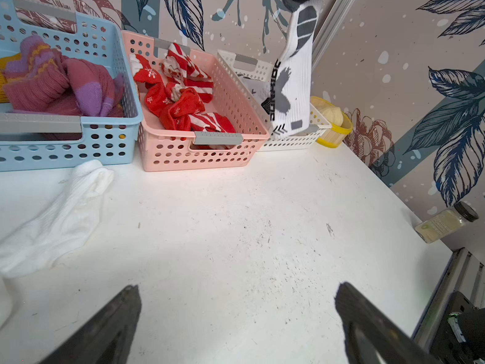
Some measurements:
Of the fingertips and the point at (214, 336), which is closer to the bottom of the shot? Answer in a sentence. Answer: The point at (214, 336) is closer to the bottom edge than the fingertips.
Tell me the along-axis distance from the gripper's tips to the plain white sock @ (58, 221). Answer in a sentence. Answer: The approach-axis offset between the TCP and the plain white sock @ (58, 221) is 10.7 centimeters.
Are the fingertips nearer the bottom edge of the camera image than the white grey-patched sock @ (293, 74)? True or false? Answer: True.
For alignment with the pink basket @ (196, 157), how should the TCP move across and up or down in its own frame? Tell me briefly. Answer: Move 6.1 centimeters left and 4.0 centimeters down.
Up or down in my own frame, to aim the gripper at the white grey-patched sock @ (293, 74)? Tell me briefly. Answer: Move the gripper up.
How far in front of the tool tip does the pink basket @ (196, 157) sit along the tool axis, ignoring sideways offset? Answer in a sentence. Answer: Along the tool axis, the pink basket @ (196, 157) sits beyond the tool tip by 24.8 centimeters.
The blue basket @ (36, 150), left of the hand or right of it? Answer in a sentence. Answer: Horizontally, the blue basket @ (36, 150) is offset from the gripper to the left.
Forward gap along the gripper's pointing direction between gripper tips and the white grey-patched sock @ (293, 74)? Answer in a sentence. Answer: Ignoring sideways offset, the white grey-patched sock @ (293, 74) is ahead of the fingertips along the tool axis by 31.8 centimeters.
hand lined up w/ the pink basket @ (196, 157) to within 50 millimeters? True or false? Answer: false
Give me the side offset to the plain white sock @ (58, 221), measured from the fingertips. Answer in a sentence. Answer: To line the gripper up with the plain white sock @ (58, 221), it needs to move 18.1 centimeters left.
